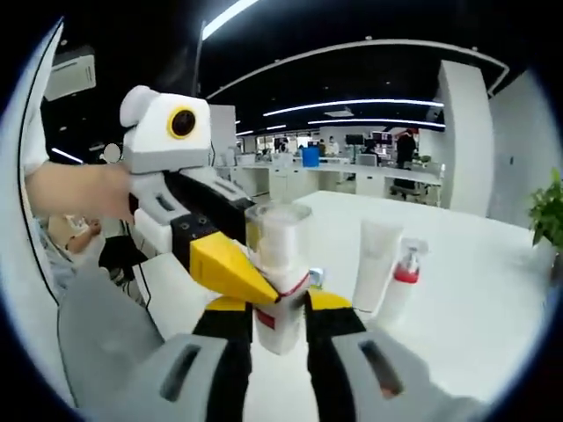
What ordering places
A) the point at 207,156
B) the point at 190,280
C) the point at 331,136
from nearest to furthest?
the point at 207,156 < the point at 190,280 < the point at 331,136

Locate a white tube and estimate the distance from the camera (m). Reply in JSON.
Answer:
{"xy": [376, 264], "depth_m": 0.221}

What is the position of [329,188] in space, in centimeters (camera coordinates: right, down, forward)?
(89.5, -38.7, 323.8)

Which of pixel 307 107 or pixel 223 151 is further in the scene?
pixel 307 107

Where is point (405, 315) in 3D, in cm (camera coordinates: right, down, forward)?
(23.4, 19.6, 24.3)

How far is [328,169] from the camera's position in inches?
102.82

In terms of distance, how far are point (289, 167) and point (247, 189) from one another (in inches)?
47.93

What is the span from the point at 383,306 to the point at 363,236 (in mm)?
118

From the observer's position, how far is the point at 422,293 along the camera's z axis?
11.00 inches

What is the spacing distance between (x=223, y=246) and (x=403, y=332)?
0.326 metres

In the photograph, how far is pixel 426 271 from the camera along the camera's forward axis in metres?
0.341

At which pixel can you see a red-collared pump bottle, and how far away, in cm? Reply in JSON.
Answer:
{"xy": [400, 277], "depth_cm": 19.1}

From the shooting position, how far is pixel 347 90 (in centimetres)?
340.9

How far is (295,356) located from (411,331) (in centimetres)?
20.4

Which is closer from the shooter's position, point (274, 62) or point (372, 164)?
point (274, 62)

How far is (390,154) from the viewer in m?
3.788

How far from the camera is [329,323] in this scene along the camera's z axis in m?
0.066

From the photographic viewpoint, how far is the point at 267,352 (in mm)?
219

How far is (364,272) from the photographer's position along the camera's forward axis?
235 mm
